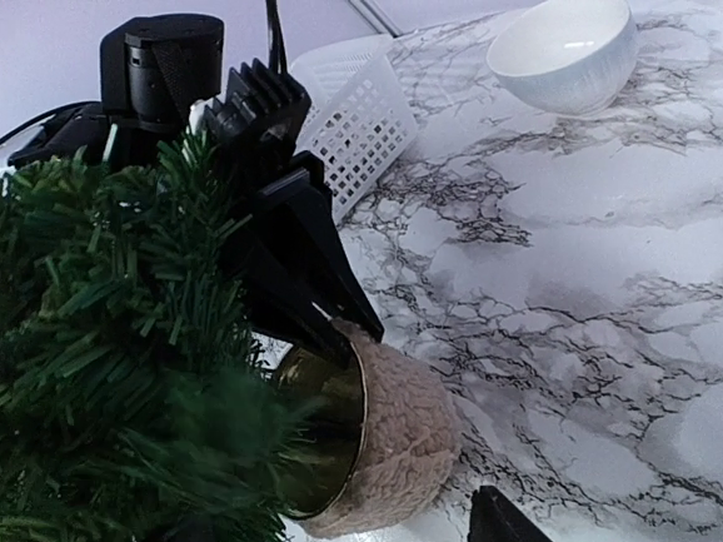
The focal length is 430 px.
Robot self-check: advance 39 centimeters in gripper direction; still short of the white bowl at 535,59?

no

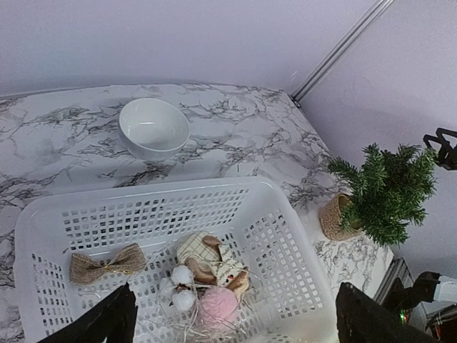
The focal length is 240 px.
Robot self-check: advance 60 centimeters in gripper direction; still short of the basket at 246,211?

no

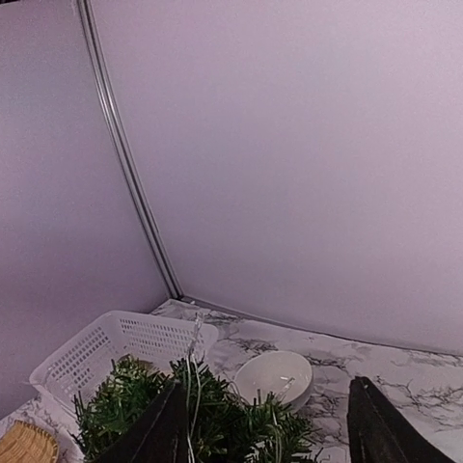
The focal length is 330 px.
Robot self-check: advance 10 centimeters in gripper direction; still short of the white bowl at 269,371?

yes

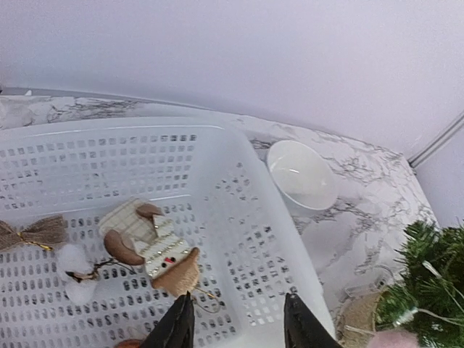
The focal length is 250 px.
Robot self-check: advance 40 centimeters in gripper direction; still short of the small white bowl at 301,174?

no

